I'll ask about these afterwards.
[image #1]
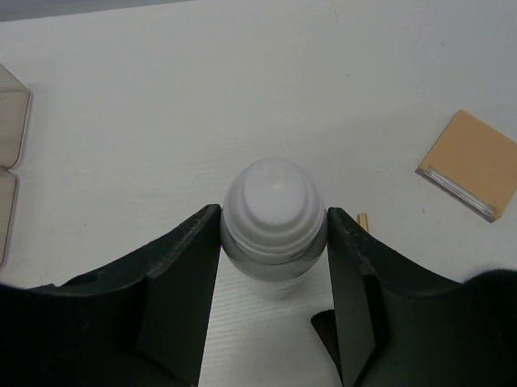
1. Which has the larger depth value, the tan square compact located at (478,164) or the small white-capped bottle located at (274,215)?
I think the tan square compact.
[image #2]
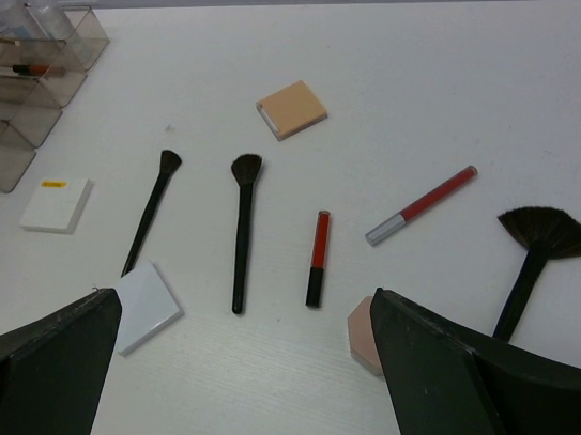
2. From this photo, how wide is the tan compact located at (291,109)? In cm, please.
Close to 6.9cm.
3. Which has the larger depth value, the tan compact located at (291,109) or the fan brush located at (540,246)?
I think the tan compact.
